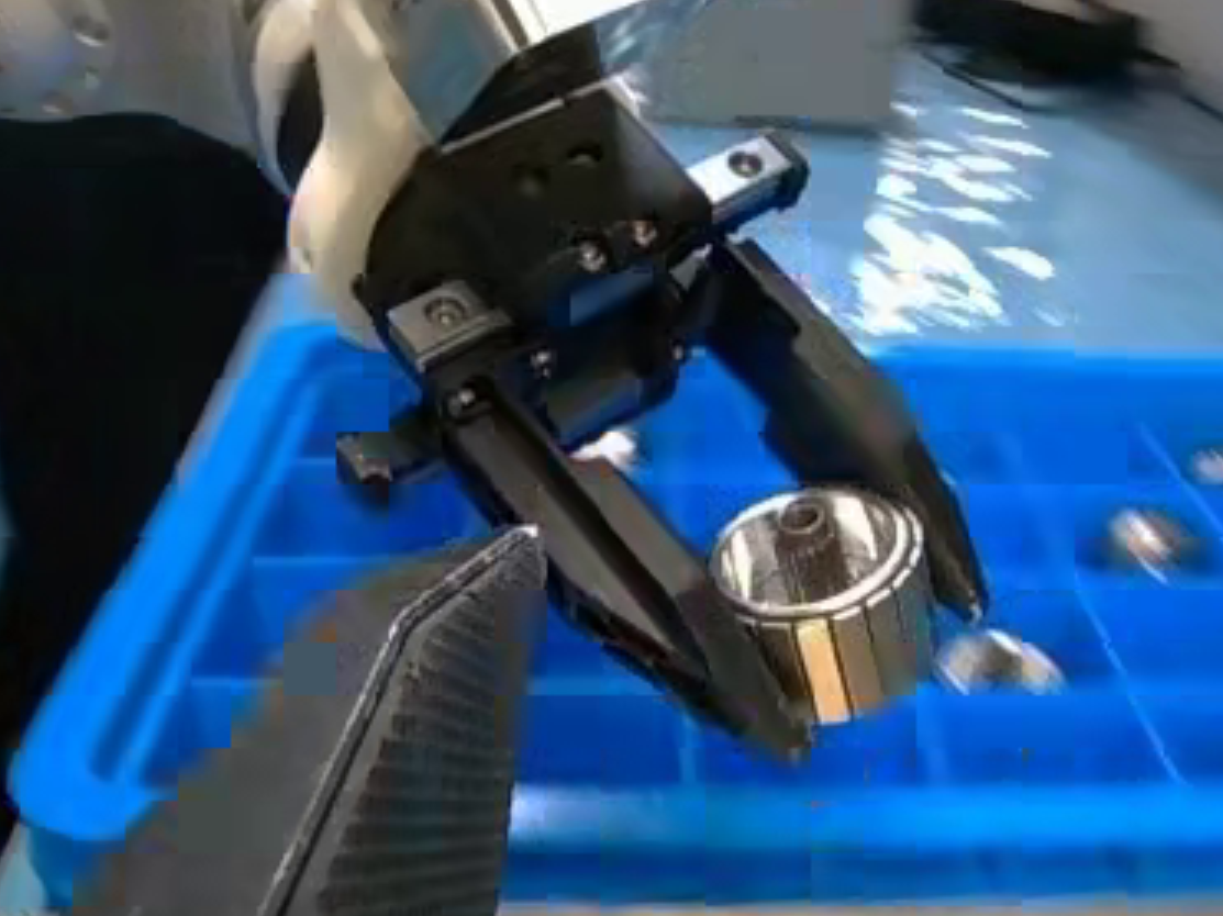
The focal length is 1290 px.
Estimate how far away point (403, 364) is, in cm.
20.8
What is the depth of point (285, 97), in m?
0.228
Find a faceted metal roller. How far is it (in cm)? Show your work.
Location: (822, 571)
Opposite edges: (781, 499), (906, 689)
Span in the image = √((906 - 781)² + (689 - 499)²) = 227 px
Real span ≈ 3.5 cm
Distance = focal length × real span / span in the image = 1290 × 3.5 / 227 = 19.9 cm
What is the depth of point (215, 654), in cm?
28.5
